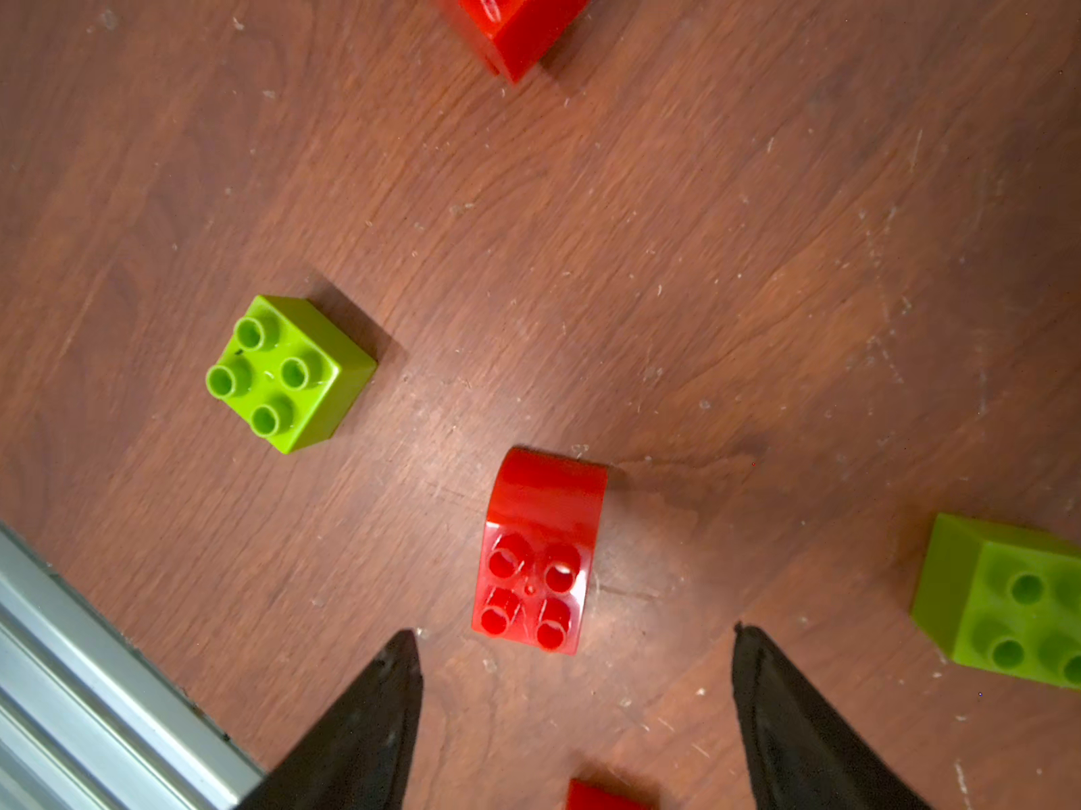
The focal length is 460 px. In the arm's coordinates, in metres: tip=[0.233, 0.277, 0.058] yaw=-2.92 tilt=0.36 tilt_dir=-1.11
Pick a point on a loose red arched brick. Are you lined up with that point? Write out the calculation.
Loose red arched brick: at (540, 555)
Where the gripper would land: (594, 583)
Error right in the image ~ -0.015 m
Error up in the image ~ 0.006 m
Image right, in the arm's axes = (cos(yaw), sin(yaw)) = (cos(-2.92), sin(-2.92)) = (-0.976, -0.220)
Image up, in the arm's axes = (-sin(yaw), cos(yaw)) = (0.220, -0.976)
Move = error right * image right + error up * image up = -0.015 * (-0.976, -0.220) + 0.006 * (0.220, -0.976) = (0.016, -0.003) m
Goal = tip + move = (0.233, 0.277) + (0.016, -0.003) = (0.249, 0.274) m
Length of the move = sqrt(0.016**2 + (-0.003)**2) = 0.016 m
Lined up (within 0.02 m)? 0.016 < 0.02, so yes
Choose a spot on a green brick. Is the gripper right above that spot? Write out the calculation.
Green brick: at (291, 372)
Where the gripper would land: (594, 583)
Error right in the image ~ -0.084 m
Error up in the image ~ 0.053 m
Image right, in the arm's axes = (cos(yaw), sin(yaw)) = (cos(-2.92), sin(-2.92)) = (-0.976, -0.220)
Image up, in the arm's axes = (-sin(yaw), cos(yaw)) = (0.220, -0.976)
Move = error right * image right + error up * image up = -0.084 * (-0.976, -0.220) + 0.053 * (0.220, -0.976) = (0.094, -0.033) m
Goal = tip + move = (0.233, 0.277) + (0.094, -0.033) = (0.327, 0.244) m
Length of the move = sqrt(0.094**2 + (-0.033)**2) = 0.100 m
Lined up (within 0.02 m)? 0.100 >= 0.02, so no
